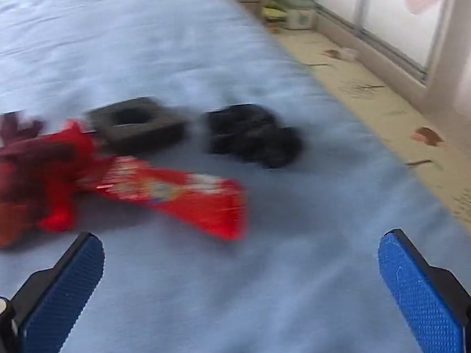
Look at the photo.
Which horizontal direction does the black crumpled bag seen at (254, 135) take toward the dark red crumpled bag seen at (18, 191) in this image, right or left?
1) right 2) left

2)

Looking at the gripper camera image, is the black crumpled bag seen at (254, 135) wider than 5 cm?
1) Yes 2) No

1)

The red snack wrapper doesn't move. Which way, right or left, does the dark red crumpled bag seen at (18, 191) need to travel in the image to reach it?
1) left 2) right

2)

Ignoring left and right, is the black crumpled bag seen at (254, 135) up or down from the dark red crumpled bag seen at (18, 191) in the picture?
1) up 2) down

1)

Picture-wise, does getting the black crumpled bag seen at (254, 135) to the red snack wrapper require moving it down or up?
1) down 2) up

1)

